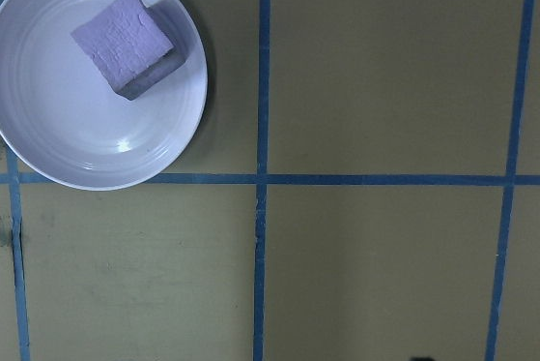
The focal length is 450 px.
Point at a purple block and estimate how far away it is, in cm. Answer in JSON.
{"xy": [125, 43], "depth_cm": 35.0}
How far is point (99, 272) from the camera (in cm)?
44.2
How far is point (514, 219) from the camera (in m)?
0.434
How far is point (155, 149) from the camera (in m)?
0.415
